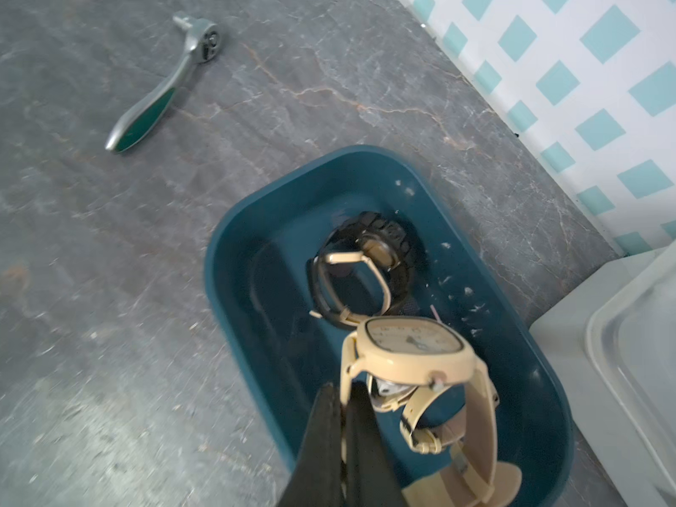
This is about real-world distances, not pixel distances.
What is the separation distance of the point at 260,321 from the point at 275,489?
0.367 ft

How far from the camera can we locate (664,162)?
10.09 inches

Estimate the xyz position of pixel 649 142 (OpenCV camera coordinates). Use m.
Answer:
(0.289, -0.096, 0.257)

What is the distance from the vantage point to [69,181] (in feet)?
0.786

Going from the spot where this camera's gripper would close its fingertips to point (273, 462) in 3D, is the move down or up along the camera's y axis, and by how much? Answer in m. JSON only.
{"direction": "down", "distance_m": 0.095}

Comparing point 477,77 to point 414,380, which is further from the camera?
point 477,77

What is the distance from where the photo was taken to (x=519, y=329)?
0.189 meters

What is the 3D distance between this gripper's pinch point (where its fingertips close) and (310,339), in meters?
0.139

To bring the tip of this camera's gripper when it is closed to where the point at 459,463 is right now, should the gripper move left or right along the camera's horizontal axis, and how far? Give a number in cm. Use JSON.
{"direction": "right", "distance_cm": 4.2}

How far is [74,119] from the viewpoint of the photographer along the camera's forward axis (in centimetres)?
25.2

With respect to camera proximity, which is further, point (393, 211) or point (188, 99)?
point (188, 99)

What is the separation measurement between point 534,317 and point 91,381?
37.0 centimetres

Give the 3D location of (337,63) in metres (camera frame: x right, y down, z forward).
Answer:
(0.000, -0.192, 0.304)

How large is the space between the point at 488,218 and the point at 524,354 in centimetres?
13.5

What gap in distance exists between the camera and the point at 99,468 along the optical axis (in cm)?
19.9

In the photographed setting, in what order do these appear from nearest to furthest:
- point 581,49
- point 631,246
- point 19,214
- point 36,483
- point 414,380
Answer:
point 414,380, point 36,483, point 19,214, point 581,49, point 631,246

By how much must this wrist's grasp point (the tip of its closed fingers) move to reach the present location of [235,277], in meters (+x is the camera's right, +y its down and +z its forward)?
(-0.077, -0.032, 0.116)

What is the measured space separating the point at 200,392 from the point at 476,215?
285 mm

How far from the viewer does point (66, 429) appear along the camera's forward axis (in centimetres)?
20.2

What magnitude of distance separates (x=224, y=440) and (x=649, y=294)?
0.312 m

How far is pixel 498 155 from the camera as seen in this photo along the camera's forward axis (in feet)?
0.993

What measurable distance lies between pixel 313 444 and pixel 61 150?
316mm

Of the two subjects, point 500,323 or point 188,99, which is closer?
point 500,323

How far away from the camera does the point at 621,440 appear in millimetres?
206

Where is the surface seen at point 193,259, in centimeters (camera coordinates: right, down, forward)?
(-12.0, 0.4, 23.8)

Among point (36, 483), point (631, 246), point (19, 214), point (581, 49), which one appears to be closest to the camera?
point (36, 483)

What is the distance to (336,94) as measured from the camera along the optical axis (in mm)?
294
